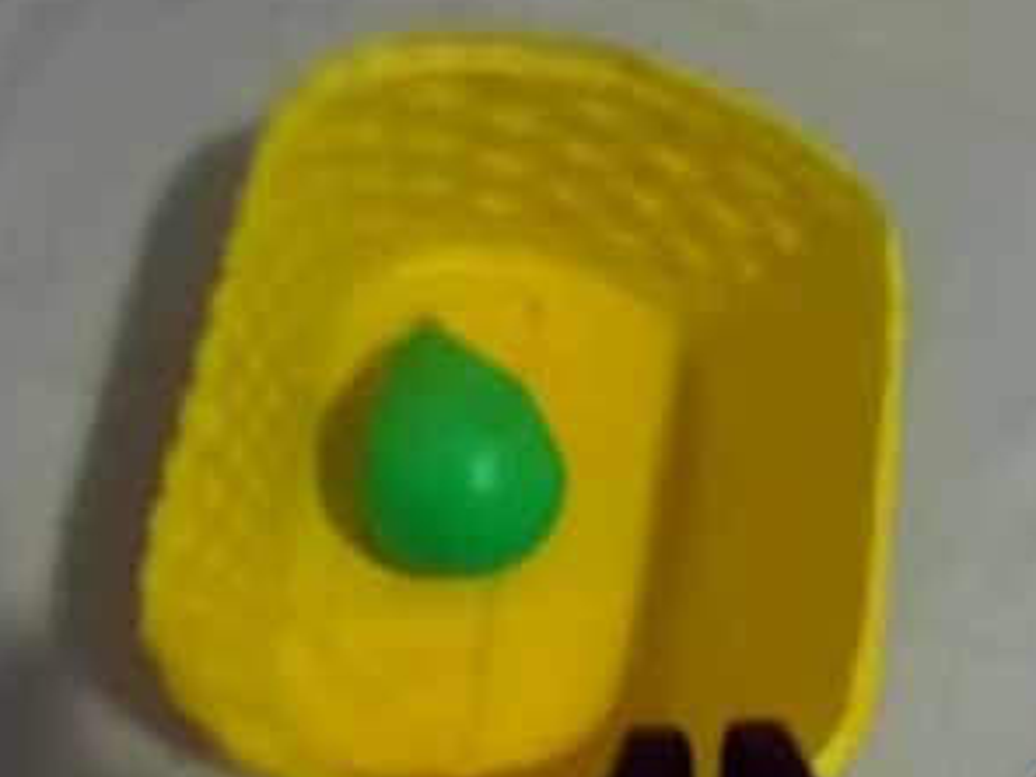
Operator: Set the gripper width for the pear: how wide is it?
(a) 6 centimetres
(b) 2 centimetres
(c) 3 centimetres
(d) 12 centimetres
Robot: (a) 6 centimetres
